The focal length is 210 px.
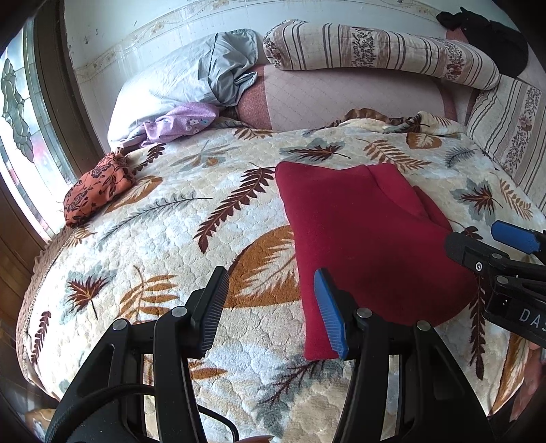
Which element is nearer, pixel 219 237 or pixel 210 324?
pixel 210 324

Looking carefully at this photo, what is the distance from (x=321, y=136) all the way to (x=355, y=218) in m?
0.37

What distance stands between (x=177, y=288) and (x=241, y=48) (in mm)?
809

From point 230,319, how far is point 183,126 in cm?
51.9

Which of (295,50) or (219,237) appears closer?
(219,237)

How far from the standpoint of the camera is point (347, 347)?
0.06 metres

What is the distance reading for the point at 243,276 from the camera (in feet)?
0.79

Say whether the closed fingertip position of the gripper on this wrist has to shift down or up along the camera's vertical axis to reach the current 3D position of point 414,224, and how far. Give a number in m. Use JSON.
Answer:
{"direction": "up", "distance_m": 0.034}

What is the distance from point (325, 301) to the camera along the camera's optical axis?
0.10 m

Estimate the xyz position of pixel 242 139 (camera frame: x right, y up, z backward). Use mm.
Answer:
(-74, 229, -538)

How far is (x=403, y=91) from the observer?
47.3 cm

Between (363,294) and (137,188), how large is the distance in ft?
1.66

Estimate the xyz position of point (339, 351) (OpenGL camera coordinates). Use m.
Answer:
(0.027, -0.050, -0.069)

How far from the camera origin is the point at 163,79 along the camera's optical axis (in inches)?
21.96

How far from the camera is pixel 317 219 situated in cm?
21.1

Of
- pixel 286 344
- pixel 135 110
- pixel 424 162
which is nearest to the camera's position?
pixel 286 344

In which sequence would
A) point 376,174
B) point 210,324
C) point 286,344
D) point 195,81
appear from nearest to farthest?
point 210,324 < point 286,344 < point 376,174 < point 195,81

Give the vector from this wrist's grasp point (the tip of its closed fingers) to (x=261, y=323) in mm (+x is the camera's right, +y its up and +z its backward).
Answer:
(-8, -65, -63)

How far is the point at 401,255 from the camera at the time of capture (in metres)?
0.17

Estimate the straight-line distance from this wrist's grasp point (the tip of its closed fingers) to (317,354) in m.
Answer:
0.07

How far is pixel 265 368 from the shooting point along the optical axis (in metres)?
0.16

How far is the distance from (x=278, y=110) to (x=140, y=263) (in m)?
0.53

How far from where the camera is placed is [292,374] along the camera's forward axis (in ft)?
0.49

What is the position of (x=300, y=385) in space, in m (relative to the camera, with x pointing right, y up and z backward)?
(0.026, -0.139, -0.139)

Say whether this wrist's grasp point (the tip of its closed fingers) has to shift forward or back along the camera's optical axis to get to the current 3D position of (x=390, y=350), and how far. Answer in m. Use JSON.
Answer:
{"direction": "back", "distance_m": 0.068}

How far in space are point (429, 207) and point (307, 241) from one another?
18.2cm

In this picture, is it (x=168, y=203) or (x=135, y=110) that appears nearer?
(x=168, y=203)
